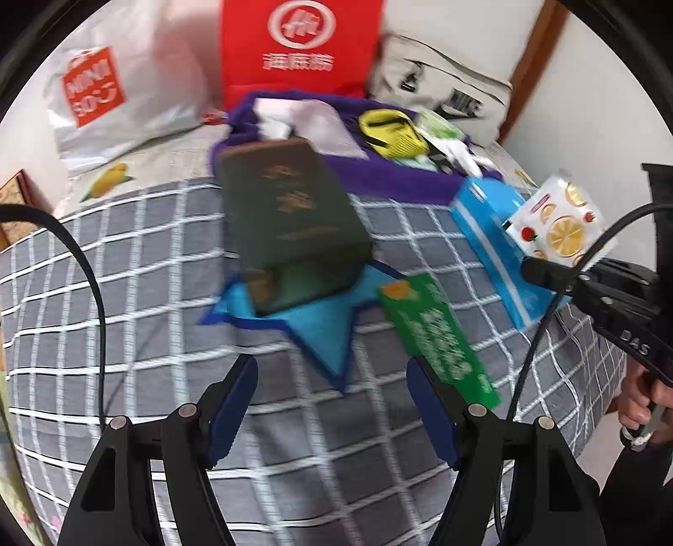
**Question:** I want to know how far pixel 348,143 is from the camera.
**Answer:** 10.2 inches

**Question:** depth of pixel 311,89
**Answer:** 11.9 inches

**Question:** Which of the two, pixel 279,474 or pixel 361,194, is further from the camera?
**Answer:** pixel 361,194

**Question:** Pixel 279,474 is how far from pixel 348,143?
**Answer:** 12.3 inches

